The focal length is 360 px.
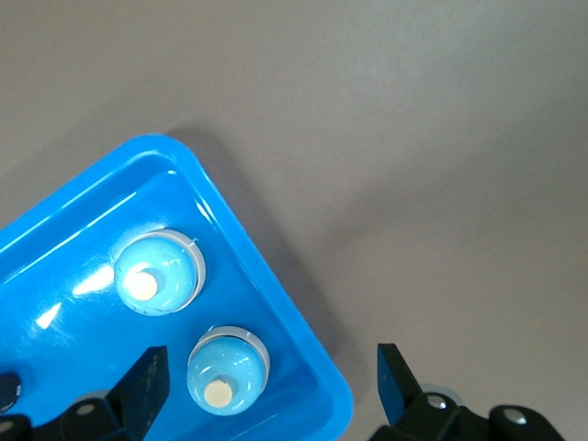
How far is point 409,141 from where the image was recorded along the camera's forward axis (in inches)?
10.38

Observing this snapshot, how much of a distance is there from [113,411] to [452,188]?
0.251 m

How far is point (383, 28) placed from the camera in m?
0.252

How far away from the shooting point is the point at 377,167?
26.8 centimetres

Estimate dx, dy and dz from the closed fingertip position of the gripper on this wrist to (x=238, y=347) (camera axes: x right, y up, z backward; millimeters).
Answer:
(-32, -34, -102)

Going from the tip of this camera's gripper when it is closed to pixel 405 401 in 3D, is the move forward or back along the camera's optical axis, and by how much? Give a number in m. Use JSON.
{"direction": "back", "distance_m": 0.051}

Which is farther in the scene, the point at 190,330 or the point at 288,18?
the point at 190,330

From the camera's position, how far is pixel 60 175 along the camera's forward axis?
28.1 centimetres

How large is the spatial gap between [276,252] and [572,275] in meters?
0.232

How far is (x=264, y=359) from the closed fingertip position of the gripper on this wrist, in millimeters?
125

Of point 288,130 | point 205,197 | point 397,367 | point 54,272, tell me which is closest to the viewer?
point 397,367

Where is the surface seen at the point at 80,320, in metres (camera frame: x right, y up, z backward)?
(-0.180, -0.082, -0.294)

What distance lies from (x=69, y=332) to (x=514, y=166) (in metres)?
0.380

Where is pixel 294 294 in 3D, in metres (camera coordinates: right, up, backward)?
(-0.001, -0.058, -0.287)

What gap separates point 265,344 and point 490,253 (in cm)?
19.2

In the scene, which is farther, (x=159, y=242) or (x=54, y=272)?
(x=54, y=272)

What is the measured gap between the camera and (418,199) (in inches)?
10.65

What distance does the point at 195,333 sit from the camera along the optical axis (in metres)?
0.294

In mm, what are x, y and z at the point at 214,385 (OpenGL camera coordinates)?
(-58, -117, -252)

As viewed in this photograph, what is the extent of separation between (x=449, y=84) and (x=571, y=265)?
168mm

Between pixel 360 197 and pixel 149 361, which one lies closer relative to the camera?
pixel 149 361

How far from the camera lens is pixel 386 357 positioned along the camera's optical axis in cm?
13.4

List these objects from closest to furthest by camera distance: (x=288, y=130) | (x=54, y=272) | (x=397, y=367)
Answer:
(x=397, y=367), (x=288, y=130), (x=54, y=272)

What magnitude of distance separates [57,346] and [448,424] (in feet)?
1.051

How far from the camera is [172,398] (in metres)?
0.304

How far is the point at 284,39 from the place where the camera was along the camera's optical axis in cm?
25.8

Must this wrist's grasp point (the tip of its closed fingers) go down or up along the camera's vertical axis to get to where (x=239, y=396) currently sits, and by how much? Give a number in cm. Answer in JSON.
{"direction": "down", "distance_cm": 6.8}
